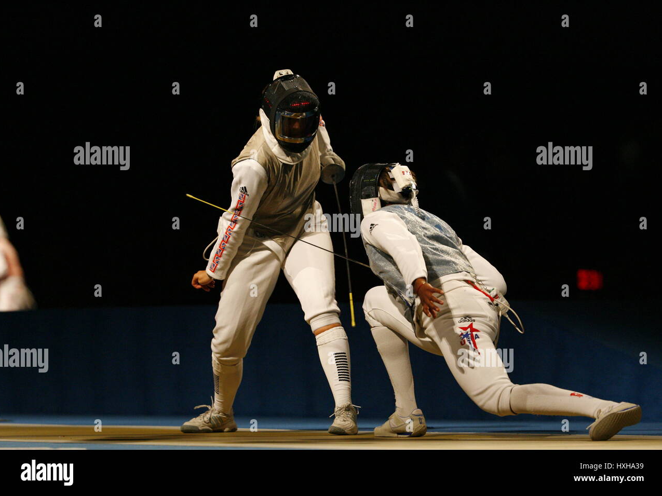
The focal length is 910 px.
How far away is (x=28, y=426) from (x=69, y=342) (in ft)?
2.85

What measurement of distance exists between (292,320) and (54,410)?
1.51 meters

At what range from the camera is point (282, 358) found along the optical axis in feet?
17.2

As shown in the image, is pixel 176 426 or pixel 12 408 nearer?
pixel 176 426

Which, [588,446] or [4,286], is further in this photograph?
[4,286]

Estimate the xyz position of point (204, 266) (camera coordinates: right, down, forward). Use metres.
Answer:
(-0.88, 0.13, 6.35)

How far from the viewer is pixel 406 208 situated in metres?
3.61

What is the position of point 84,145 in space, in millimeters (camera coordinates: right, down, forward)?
(-1796, -751, 6608)

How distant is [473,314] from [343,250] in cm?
295

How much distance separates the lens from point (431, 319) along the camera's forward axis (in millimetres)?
3378

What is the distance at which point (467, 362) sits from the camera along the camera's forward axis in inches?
127

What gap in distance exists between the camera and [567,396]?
299 centimetres

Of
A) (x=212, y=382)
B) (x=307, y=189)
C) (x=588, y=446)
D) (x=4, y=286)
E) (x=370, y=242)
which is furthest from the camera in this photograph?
(x=4, y=286)

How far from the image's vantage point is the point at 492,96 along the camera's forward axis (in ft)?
21.3

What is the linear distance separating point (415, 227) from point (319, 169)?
85cm

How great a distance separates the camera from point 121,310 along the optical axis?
209 inches

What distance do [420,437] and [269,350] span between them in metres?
1.75

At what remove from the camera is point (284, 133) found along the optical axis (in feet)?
12.8

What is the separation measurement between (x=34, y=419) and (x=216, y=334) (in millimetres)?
1582

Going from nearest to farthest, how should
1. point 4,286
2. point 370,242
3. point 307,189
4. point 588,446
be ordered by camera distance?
point 588,446, point 370,242, point 307,189, point 4,286

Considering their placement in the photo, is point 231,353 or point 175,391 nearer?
point 231,353

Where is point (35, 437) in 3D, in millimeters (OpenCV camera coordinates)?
(-1236, 790, 3791)
